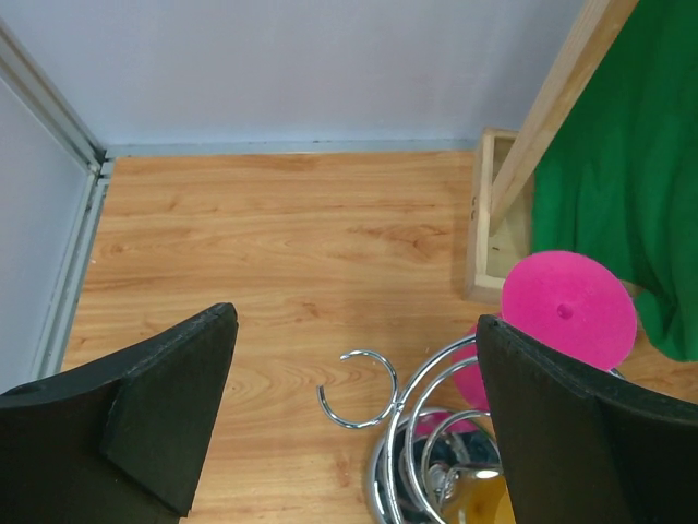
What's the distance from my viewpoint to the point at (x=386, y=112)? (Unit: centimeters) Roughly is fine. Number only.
60
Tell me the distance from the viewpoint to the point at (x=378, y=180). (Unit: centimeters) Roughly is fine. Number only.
60
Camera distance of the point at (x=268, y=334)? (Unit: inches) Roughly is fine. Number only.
20
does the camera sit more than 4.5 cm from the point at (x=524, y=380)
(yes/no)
Yes.
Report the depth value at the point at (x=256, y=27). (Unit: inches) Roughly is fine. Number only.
19
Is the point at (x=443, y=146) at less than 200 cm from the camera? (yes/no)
Yes.
